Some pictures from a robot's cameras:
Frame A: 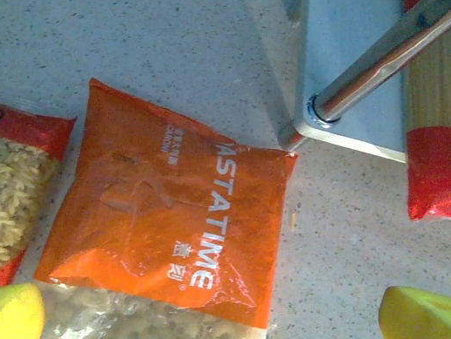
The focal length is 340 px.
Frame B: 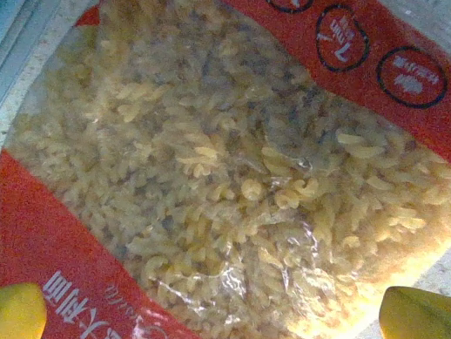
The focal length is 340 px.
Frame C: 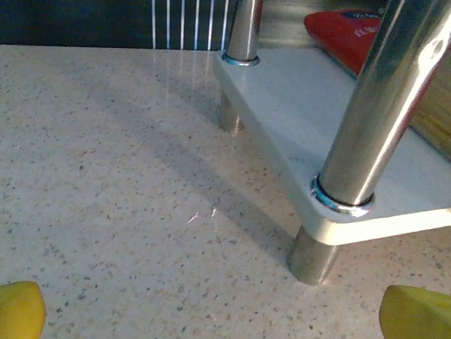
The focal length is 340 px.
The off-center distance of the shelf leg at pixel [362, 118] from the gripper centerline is 5.9 cm to the right.
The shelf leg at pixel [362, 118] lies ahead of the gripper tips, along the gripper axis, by 6.1 cm.
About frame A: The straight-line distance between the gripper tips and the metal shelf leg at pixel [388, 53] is 18.4 cm.
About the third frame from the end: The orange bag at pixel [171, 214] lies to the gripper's left.
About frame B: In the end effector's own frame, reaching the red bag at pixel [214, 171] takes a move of 0.1 cm to the right, 2.1 cm up and 4.0 cm forward.
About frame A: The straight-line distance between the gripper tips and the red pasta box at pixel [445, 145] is 25.6 cm.
